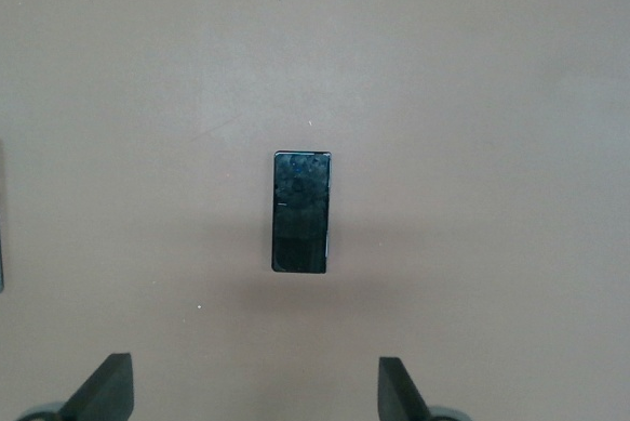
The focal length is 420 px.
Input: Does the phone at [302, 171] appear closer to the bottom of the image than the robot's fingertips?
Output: No.
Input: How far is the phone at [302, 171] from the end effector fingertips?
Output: Looks like 385 mm.
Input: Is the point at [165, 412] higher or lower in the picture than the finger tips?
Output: The point at [165, 412] is lower in the picture.
